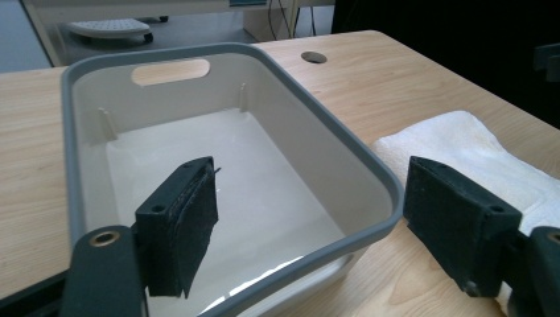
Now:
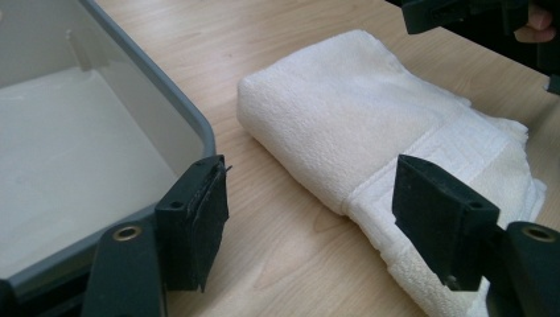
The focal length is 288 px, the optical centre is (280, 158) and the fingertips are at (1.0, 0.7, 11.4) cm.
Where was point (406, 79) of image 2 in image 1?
[505, 157]
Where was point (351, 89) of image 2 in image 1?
[465, 159]
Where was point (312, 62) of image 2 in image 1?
[433, 134]
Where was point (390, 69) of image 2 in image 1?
[491, 146]
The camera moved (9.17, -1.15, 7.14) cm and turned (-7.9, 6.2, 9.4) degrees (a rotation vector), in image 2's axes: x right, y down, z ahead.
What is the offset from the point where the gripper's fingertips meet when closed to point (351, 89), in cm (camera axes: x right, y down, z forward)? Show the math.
Match in image 1: (465, 159)
Lens distortion: small
Without the rotation = (465, 159) rotated by (7.9, -6.2, -9.4) degrees = (421, 94)
Disparity in x = 421 − 351 = 70 px
Pixels from centre = 421 − 280 = 141 px
Depth = (focal length × move right − pixels from centre × move ahead) / disparity = (288 × 9.17 − 141 × 7.14) / 70 = (2640.96 − 1006.74) / 70 = 1634.22 / 70 = 23.3 cm
Right of the camera = (x − centre x) × depth / focal length = (351 − 280) × 23.3 / 288 = 5.7 cm
Down from the camera = (y − centre y) × depth / focal length = (89 − 158) × 23.3 / 288 = -5.6 cm
Offset = (right, down, depth) − fingertips = (5.7, -5.6, 23.3) − (1.0, 0.7, 11.4) = (4.7, -6.3, 11.9) cm
Between the fingers? no
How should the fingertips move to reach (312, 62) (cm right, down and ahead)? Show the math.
Match in image 1: (433, 134)
Lens distortion: small
Without the rotation = (433, 134) rotated by (7.9, -6.2, -9.4) degrees = (390, 74)
Disparity in x = 390 − 312 = 78 px
Pixels from centre = 390 − 280 = 110 px
Depth = (focal length × move right − pixels from centre × move ahead) / disparity = (288 × 9.17 − 110 × 7.14) / 78 = (2640.96 − 785.4) / 78 = 1855.56 / 78 = 23.8 cm
Right of the camera = (x − centre x) × depth / focal length = (312 − 280) × 23.8 / 288 = 2.6 cm
Down from the camera = (y − centre y) × depth / focal length = (62 − 158) × 23.8 / 288 = -7.9 cm
Offset = (right, down, depth) − fingertips = (2.6, -7.9, 23.8) − (1.0, 0.7, 11.4) = (1.6, -8.6, 12.4) cm
Between the fingers? no
